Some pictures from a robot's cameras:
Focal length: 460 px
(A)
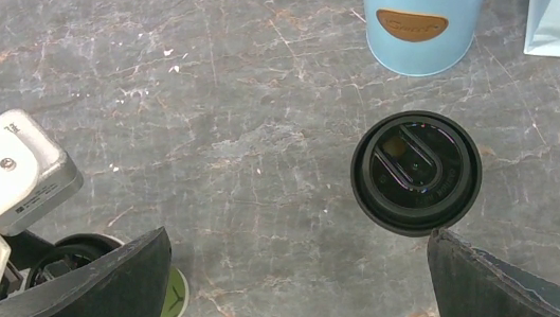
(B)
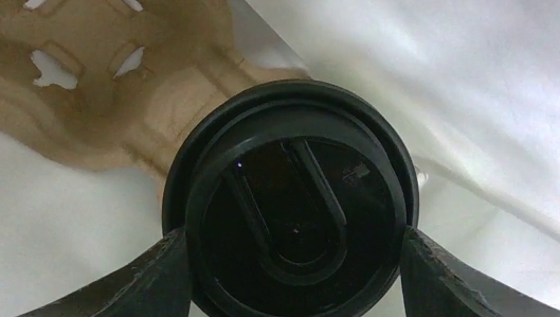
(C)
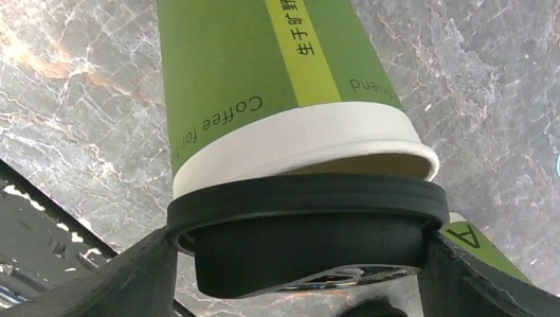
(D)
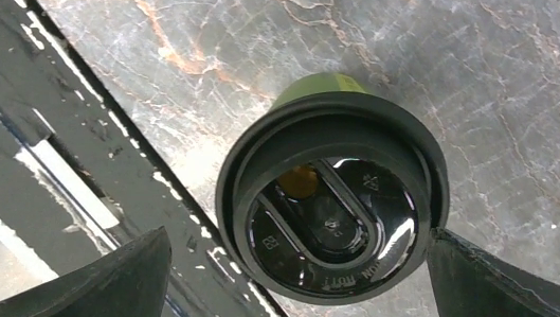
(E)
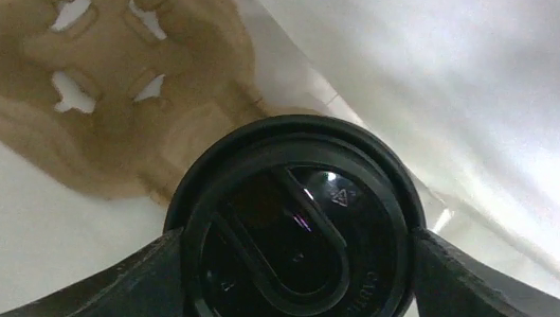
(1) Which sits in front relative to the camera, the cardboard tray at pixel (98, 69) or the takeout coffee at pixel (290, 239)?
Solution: takeout coffee
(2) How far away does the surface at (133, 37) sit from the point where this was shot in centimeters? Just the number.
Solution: 22.9
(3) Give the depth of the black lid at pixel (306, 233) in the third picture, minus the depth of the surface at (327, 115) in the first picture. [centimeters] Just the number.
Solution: -35.4
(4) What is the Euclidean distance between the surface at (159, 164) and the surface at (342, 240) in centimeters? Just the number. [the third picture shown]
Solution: 18.0
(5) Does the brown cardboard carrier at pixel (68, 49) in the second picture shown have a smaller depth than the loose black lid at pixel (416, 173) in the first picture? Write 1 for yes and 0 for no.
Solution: 1
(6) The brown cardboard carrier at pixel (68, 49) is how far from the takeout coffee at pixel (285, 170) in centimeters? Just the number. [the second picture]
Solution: 14.6
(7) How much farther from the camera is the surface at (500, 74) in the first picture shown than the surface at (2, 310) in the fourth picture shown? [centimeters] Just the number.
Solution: 34.6
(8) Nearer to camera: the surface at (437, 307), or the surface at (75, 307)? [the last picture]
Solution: surface at (75, 307)
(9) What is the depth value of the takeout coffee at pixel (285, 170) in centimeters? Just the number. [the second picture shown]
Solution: 14.1
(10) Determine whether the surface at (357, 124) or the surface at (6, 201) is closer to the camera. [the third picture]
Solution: surface at (357, 124)
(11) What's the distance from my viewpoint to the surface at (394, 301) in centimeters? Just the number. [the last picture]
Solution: 14.0
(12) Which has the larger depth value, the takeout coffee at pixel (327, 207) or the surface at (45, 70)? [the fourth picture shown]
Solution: surface at (45, 70)
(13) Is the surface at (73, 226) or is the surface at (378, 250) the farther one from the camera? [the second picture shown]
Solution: surface at (73, 226)
